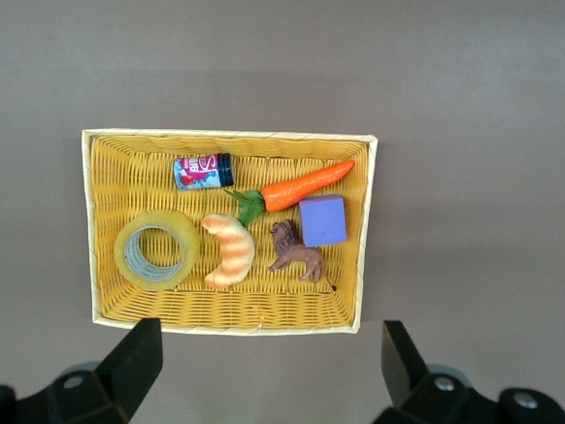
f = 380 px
- For alignment with the yellow basket at pixel x=230, y=138, what lateral step should the arm take (cm)?
- left by 7.4 cm
- how far to the carrot at pixel x=298, y=186 from gripper tips in each direction
Measure in cm.
- right by 1.1 cm, then up by 2.5 cm, then forward by 37.5 cm
- Would the hand remain short of the yellow basket at pixel x=230, y=138 following a 70 cm forward move along its axis? Answer yes or no.
- no
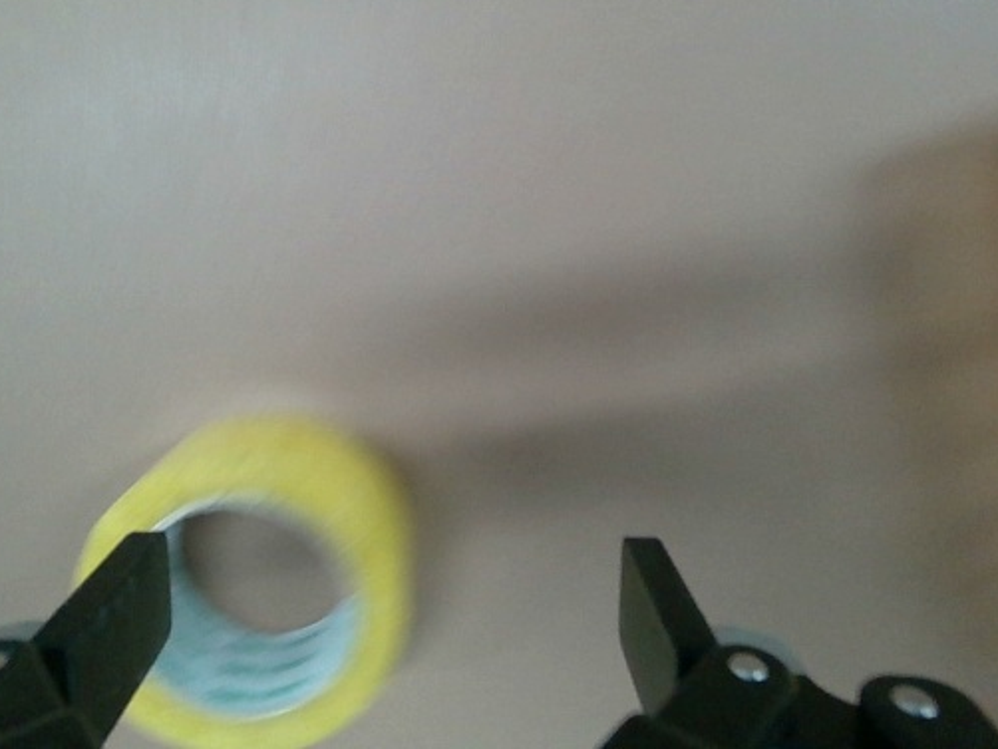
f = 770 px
- For alignment with the tape at pixel x=332, y=507, what lateral step should the arm take (cm)?
- left by 3.2 cm
- Would the hand remain short of the tape at pixel x=332, y=507 following a 5 cm forward move along its axis? Answer yes or no.
- yes
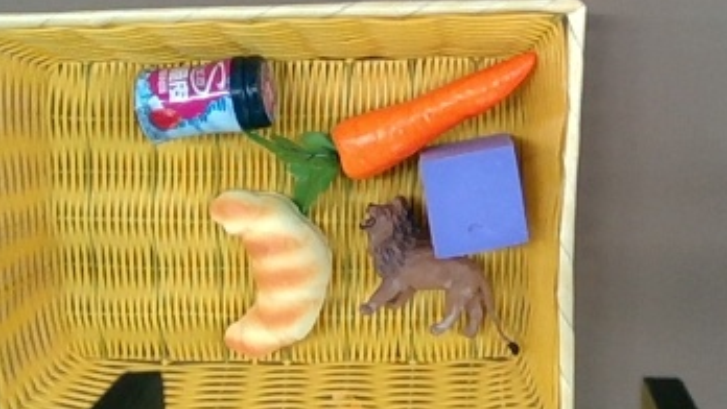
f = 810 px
- For alignment with the yellow basket at pixel x=569, y=224, what lateral step should the arm take (cm)?
- right by 7.4 cm
- Would the hand remain short of the yellow basket at pixel x=569, y=224 following a 71 cm forward move along its axis? Answer yes or no.
- no
